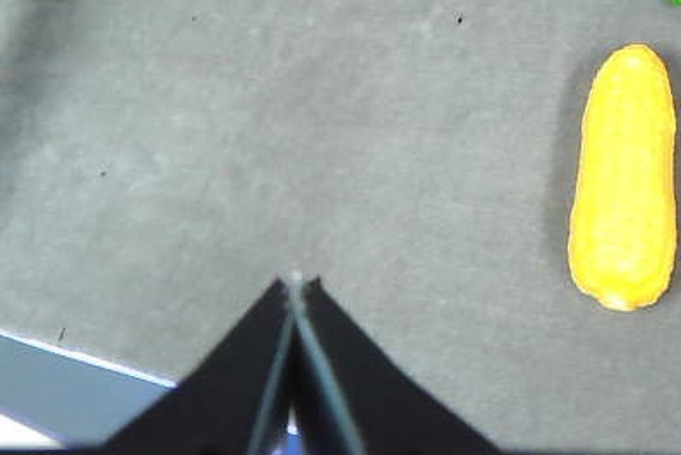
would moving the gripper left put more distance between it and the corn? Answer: Yes.
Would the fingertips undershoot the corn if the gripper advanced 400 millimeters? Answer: No.
